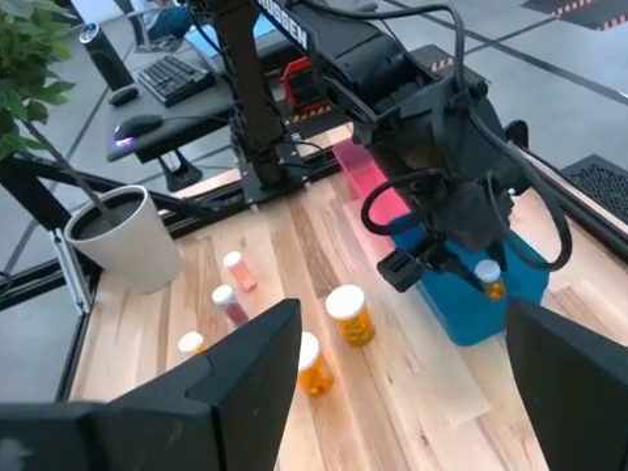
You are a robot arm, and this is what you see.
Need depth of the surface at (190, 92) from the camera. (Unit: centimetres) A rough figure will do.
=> 146 cm
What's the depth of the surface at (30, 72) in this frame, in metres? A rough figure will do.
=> 0.56 m
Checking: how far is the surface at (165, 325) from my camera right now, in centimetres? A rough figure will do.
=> 70 cm
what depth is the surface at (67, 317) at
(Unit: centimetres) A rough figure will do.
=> 84 cm
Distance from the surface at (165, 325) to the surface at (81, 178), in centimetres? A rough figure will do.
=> 29 cm
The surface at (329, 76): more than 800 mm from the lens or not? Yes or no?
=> No
